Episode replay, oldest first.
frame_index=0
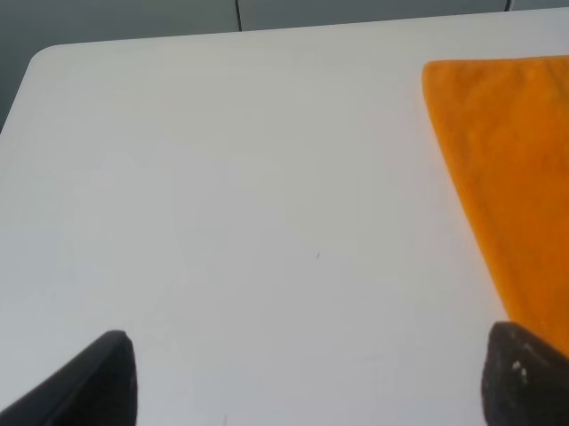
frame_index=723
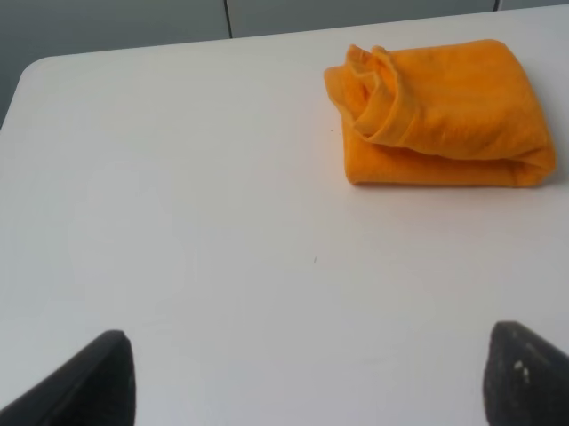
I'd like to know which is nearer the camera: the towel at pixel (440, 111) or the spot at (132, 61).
The towel at pixel (440, 111), by the look of it.
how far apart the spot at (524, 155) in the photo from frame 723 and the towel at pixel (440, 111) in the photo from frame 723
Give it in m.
Roughly 0.084 m in a straight line.
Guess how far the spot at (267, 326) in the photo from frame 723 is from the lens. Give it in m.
About 0.414 m from the camera.
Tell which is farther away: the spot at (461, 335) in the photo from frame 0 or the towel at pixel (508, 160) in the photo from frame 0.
The towel at pixel (508, 160) in the photo from frame 0, it's more distant.
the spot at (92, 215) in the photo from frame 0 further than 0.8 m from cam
no
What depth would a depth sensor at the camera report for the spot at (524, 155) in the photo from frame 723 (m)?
Somewhere near 0.462 m.
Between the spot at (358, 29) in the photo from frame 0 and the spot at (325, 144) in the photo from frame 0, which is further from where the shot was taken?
The spot at (358, 29) in the photo from frame 0 lies farther out.
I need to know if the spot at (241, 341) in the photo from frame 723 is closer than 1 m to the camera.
yes
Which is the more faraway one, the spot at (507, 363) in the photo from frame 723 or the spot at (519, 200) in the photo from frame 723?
My answer is the spot at (519, 200) in the photo from frame 723.
